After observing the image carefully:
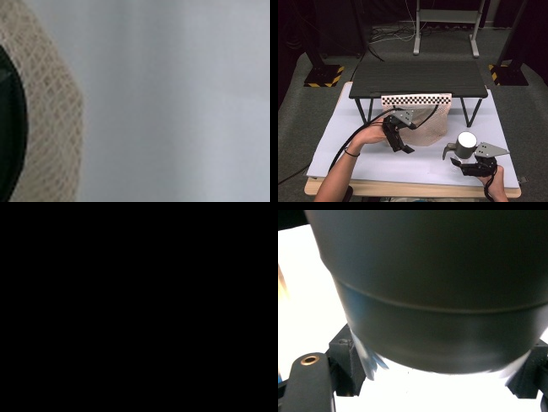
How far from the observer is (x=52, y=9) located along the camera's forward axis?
273 millimetres

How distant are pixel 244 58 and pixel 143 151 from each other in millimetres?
80

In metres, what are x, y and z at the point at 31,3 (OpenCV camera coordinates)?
(-0.060, -0.059, 0.274)

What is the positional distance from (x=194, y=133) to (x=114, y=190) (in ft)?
0.17

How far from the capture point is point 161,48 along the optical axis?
0.26m

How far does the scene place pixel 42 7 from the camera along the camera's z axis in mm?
273

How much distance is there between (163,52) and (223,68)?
0.04m

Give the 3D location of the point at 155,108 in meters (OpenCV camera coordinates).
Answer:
(0.012, 0.004, 0.249)

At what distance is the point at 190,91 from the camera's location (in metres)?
0.25

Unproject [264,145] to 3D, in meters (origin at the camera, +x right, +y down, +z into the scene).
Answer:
(0.071, 0.024, 0.239)

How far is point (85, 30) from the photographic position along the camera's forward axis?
0.877 feet

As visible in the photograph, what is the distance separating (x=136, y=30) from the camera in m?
0.27

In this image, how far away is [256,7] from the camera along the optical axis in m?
0.27

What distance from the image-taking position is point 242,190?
231 mm

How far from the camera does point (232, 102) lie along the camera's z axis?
0.816 ft
